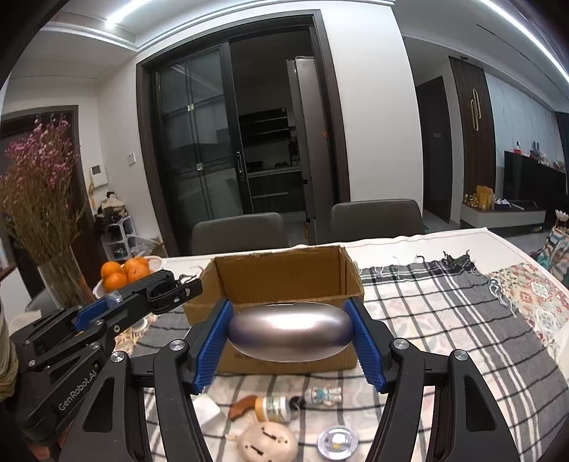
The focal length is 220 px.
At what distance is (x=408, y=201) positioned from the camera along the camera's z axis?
0.746 meters

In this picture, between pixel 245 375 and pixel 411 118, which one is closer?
pixel 245 375

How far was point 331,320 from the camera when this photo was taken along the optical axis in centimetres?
9.0

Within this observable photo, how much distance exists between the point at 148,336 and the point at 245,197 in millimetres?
1350

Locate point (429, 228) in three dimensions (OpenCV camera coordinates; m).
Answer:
(1.852, -0.216, 2.446)

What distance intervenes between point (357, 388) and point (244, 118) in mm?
3688

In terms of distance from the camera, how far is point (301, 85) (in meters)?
1.369

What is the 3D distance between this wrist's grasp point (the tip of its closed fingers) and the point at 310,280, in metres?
0.266

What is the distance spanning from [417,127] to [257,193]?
8.735 feet

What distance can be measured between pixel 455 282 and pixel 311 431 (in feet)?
1.512

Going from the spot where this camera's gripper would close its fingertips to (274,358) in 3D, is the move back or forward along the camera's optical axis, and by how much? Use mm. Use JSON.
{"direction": "back", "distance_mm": 40}

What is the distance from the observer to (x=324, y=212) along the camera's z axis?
176.7cm

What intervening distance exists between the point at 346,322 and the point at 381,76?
1681 millimetres

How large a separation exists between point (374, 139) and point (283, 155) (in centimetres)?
244.3

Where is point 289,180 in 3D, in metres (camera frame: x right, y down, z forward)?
(0.029, -1.008, 3.335)

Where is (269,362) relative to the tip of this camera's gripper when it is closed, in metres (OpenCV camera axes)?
(-0.028, 0.135, 0.157)

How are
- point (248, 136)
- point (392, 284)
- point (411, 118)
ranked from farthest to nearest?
1. point (248, 136)
2. point (411, 118)
3. point (392, 284)

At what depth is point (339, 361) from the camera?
0.280 metres

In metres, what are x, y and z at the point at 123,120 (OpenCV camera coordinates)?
(-1.412, -1.074, 1.260)

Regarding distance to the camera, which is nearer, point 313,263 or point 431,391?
point 431,391

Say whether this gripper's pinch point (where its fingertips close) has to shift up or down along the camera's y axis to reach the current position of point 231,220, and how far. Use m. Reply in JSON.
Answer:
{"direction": "up", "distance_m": 0.127}

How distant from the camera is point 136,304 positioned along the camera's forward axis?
5.06 inches

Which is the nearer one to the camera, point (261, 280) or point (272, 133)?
point (261, 280)

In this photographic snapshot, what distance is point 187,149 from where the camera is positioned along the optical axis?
1492 mm

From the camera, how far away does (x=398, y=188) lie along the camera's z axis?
1411 mm

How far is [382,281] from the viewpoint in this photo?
19.38 inches

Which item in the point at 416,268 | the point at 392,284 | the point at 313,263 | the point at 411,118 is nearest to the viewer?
the point at 313,263
